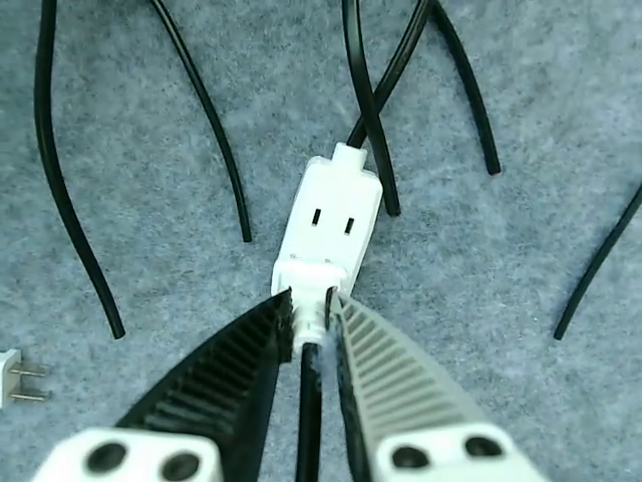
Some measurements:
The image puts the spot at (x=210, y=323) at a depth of 19.3 centimeters.
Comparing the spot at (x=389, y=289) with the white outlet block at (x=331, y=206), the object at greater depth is the spot at (x=389, y=289).
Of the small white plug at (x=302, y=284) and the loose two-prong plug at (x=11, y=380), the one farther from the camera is the loose two-prong plug.
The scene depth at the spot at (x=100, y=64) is 16.3 centimeters.
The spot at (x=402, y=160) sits 17.2 centimeters from the camera.
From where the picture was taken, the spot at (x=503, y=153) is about 17.0 centimeters away.
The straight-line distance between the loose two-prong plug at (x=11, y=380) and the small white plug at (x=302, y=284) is 14.3 centimeters.
